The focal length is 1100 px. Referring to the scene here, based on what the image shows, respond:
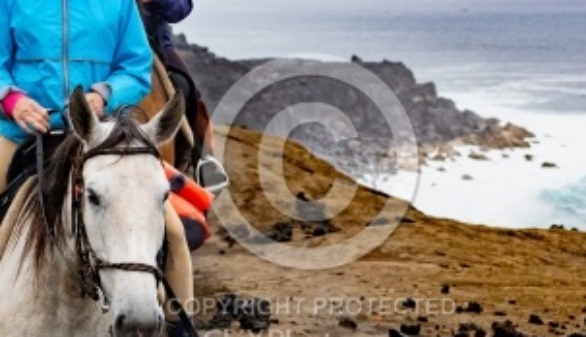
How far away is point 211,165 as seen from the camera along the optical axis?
36.3 ft

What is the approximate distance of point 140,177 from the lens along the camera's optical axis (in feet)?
15.3

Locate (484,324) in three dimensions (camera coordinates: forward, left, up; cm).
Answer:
(1293, -226, -183)

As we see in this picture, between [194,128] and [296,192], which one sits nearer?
[194,128]

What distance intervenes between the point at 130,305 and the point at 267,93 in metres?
48.9

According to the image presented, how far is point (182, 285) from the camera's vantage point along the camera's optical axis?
6.54 meters

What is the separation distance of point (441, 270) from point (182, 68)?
21.2 ft

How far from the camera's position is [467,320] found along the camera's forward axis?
13.0 m

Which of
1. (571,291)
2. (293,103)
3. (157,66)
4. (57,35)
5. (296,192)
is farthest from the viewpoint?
(293,103)

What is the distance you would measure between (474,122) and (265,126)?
13638mm

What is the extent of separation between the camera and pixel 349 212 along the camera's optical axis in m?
21.1

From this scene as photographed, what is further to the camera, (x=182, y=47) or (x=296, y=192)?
(x=182, y=47)

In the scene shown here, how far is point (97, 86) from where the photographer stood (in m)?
5.89

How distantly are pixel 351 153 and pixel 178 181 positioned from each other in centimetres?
4380

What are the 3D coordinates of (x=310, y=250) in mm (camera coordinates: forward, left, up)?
(17183, -272, -1283)

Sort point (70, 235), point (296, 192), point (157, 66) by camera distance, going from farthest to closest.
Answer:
point (296, 192), point (157, 66), point (70, 235)

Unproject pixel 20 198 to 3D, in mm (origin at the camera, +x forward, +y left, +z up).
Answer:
(5909, 1455, -160)

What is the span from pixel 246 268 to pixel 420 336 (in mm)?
3986

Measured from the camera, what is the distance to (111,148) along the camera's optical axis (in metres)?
4.75

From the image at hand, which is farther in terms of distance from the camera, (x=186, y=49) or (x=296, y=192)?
(x=186, y=49)

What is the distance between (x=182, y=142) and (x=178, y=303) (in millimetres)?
3861

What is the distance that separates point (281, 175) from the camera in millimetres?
23009

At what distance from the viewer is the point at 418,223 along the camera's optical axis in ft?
69.1
